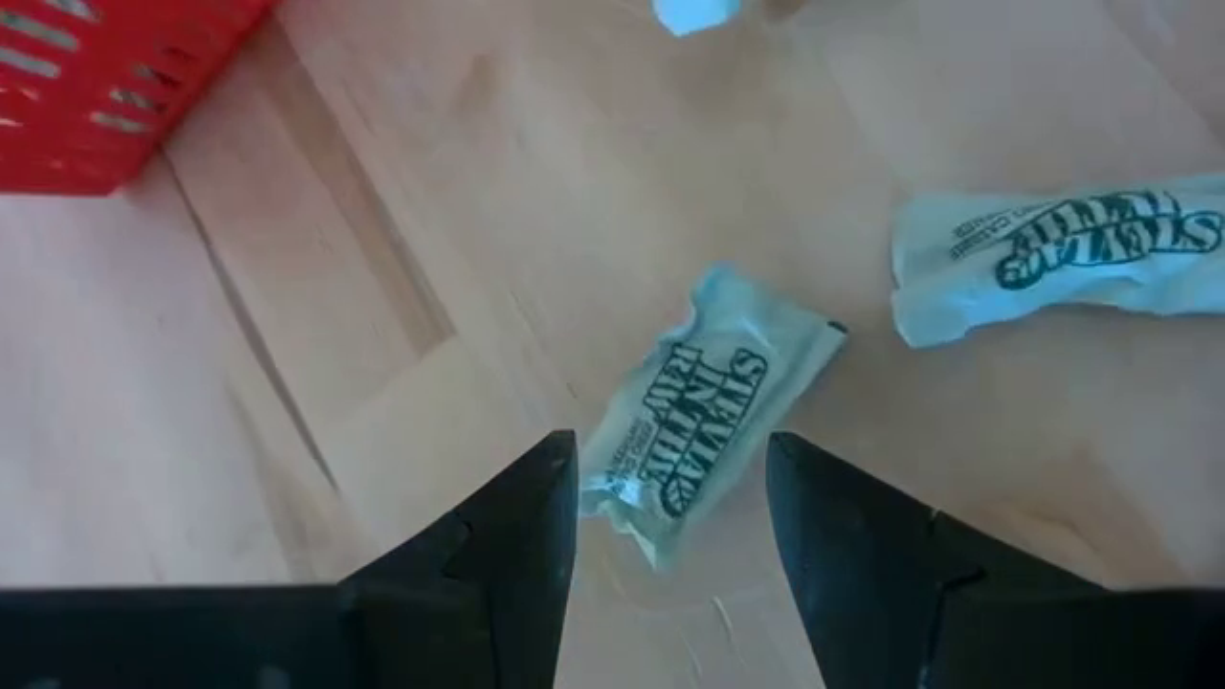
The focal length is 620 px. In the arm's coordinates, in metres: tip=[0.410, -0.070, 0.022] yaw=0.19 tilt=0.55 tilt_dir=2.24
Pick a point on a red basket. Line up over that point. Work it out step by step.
Red basket: at (111, 64)
Spot straight below the gripper: (678, 458)
Error right in the image: about -0.112 m
Error up in the image: about 0.081 m
Image right, in the arm's axes = (cos(yaw), sin(yaw)) = (cos(0.19), sin(0.19)) = (0.982, 0.189)
Image up, in the arm's axes = (-sin(yaw), cos(yaw)) = (-0.189, 0.982)
Move = error right * image right + error up * image up = -0.112 * (0.982, 0.189) + 0.081 * (-0.189, 0.982) = (-0.125, 0.058) m
Goal = tip + move = (0.410, -0.070) + (-0.125, 0.058) = (0.285, -0.012) m
Length of the move = sqrt((-0.125)^2 + 0.058^2) = 0.138 m
Lined up before the move (within 0.02 m)? 0.138 >= 0.02, so no
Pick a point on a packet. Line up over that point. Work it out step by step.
Packet: at (699, 404)
Spot straight below the gripper: (678, 458)
Error right in the image: about 0.004 m
Error up in the image: about 0.009 m
Image right, in the arm's axes = (cos(yaw), sin(yaw)) = (cos(0.19), sin(0.19)) = (0.982, 0.189)
Image up, in the arm's axes = (-sin(yaw), cos(yaw)) = (-0.189, 0.982)
Move = error right * image right + error up * image up = 0.004 * (0.982, 0.189) + 0.009 * (-0.189, 0.982) = (0.002, 0.010) m
Goal = tip + move = (0.410, -0.070) + (0.002, 0.010) = (0.412, -0.060) m
Length of the move = sqrt(0.002^2 + 0.010^2) = 0.010 m
Lined up before the move (within 0.02 m)? 0.010 < 0.02, so yes
